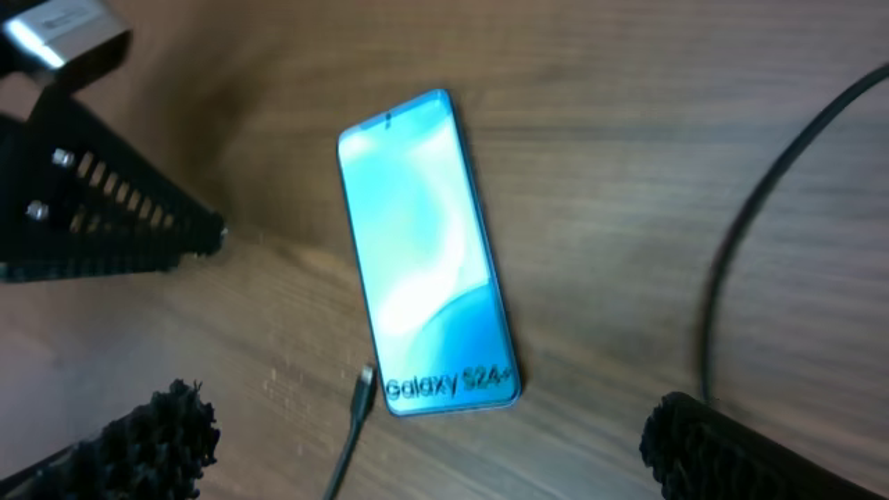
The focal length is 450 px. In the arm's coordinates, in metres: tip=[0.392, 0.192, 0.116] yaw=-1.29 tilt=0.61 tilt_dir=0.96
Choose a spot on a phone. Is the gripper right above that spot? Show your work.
Phone: pixel (442, 342)
Spot straight below the gripper: (552, 330)
Error right in the picture ≈ -0.053 m
Error up in the picture ≈ -0.008 m
Picture right, in the arm's axes = (cos(yaw), sin(yaw)) = (cos(-1.29), sin(-1.29)) = (0.277, -0.961)
Picture up, in the arm's axes = (-sin(yaw), cos(yaw)) = (0.961, 0.277)
Move = error right × picture right + error up × picture up = -0.053 × (0.277, -0.961) + (-0.008) × (0.961, 0.277) = (-0.022, 0.049) m
Goal = tip + move = (0.392, 0.192) + (-0.022, 0.049) = (0.370, 0.241) m
Length of the move = √((-0.022)² + 0.049²) = 0.054 m
Lined up (within 0.02 m)? 0.054 ≥ 0.02, so no
